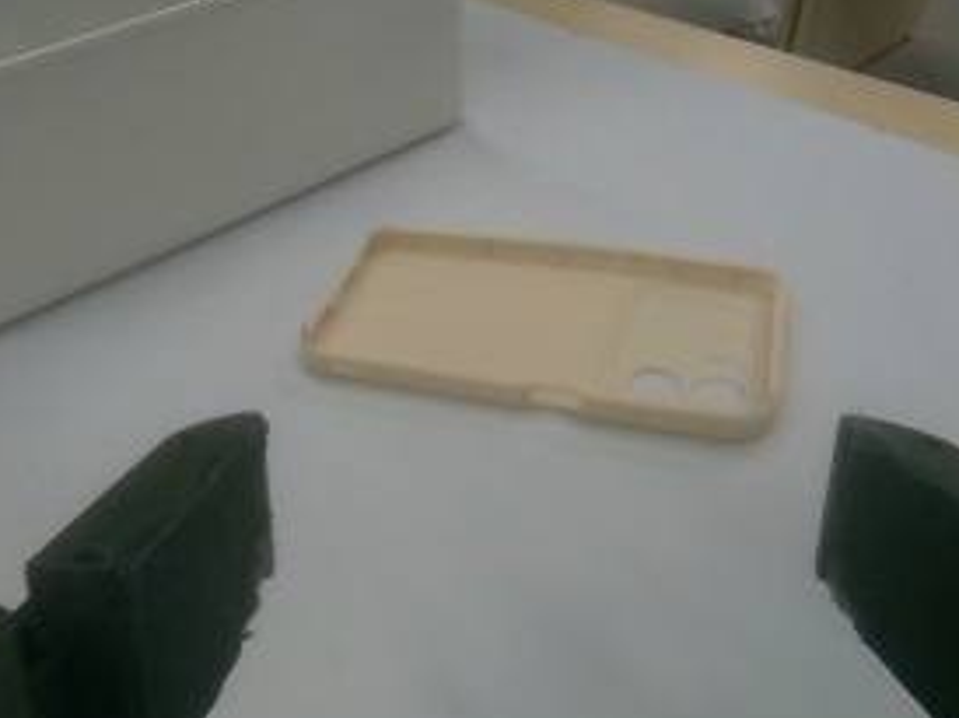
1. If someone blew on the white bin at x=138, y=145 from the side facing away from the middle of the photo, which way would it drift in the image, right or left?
right
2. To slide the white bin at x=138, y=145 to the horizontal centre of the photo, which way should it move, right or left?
right
